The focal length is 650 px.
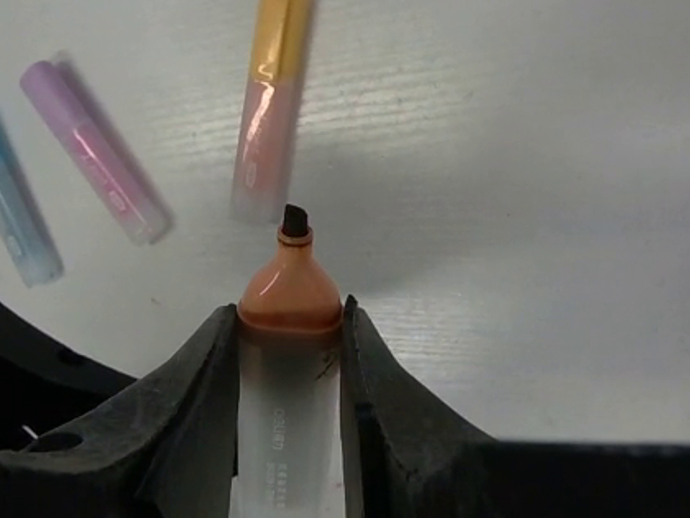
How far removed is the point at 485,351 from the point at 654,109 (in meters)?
0.132

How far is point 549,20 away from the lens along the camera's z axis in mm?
279

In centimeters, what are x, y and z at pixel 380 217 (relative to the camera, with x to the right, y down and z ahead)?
(1.7, -2.1, 32.2)

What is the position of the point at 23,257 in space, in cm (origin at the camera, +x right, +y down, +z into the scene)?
(-19.7, -0.1, 38.5)

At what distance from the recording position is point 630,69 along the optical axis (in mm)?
274

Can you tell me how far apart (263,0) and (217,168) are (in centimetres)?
9.1

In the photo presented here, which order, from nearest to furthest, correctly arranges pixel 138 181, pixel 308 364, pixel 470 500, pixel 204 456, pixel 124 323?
1. pixel 470 500
2. pixel 204 456
3. pixel 308 364
4. pixel 138 181
5. pixel 124 323

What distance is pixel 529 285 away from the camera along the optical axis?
307 mm

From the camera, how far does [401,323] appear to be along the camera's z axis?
0.331 m

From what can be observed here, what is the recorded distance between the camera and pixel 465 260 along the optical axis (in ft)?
1.028

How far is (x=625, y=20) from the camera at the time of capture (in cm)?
27.0

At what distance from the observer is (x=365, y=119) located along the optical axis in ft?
1.029

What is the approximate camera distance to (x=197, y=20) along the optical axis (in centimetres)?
32.9

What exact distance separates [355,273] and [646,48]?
16.5cm

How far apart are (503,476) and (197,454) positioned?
0.067 meters

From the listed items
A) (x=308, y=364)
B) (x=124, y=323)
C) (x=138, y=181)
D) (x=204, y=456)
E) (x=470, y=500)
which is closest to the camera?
(x=470, y=500)

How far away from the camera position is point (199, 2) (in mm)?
327

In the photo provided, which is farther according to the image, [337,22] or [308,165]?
[308,165]

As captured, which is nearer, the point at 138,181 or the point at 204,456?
the point at 204,456

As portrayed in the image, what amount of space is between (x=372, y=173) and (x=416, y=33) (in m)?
0.068

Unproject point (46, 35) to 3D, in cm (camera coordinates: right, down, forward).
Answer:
(-17.3, -12.9, 36.0)

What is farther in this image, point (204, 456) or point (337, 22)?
point (337, 22)

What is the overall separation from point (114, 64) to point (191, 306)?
14.3cm
